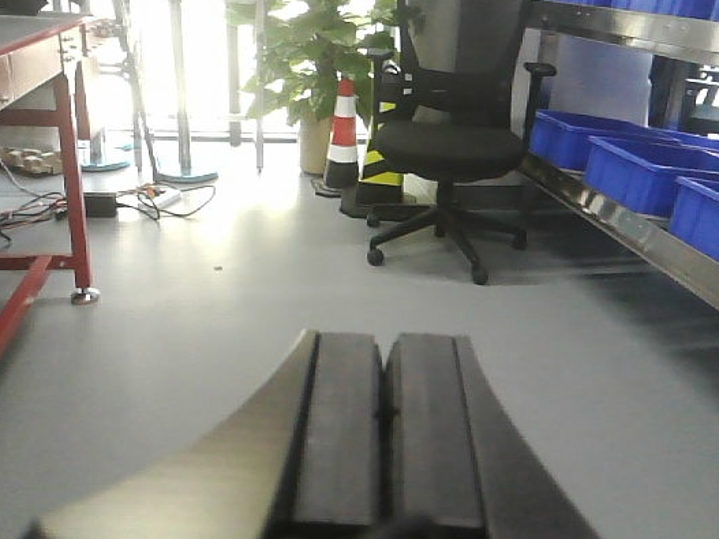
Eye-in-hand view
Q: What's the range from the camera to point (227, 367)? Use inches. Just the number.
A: 67.9
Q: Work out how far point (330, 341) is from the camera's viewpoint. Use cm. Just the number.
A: 11.3
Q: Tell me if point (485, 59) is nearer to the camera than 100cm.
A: Nope.
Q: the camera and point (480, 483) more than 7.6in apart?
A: Nope.
